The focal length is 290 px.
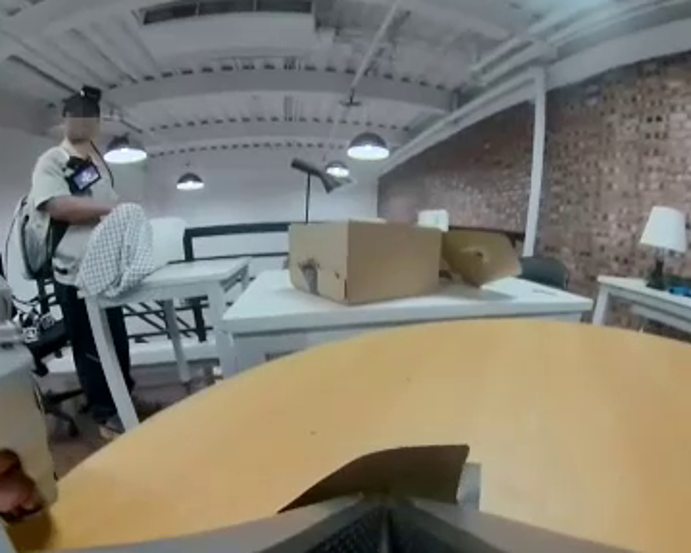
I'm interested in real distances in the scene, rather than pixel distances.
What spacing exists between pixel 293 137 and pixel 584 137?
4.595 metres

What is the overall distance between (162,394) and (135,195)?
5286 millimetres

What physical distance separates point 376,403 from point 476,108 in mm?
3955

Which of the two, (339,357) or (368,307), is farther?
(368,307)

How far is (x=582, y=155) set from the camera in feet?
6.250

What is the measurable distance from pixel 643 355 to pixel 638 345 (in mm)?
44

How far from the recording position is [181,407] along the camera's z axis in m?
0.228

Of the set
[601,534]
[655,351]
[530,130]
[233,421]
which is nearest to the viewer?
[601,534]

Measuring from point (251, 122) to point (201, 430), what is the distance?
5.862m

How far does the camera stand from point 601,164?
1731 millimetres

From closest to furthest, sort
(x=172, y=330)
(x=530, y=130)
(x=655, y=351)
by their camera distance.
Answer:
(x=655, y=351)
(x=172, y=330)
(x=530, y=130)

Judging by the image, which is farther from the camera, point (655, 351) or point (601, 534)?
point (655, 351)

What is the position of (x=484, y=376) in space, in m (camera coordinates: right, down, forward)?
(0.138, 0.096, 0.255)

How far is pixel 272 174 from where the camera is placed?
5643mm

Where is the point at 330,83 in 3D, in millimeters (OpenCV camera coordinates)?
(-243, -2444, 3547)

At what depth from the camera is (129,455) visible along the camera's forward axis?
0.165m

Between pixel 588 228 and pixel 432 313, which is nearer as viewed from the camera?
pixel 432 313

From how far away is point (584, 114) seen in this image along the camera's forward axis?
1.847 meters

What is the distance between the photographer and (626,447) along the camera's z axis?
127 mm

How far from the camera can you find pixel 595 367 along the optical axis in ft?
0.849

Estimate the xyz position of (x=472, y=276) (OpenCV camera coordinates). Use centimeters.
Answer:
(29.0, -0.8, 63.4)

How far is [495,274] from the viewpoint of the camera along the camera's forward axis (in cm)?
59.5

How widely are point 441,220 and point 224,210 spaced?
535.5 cm
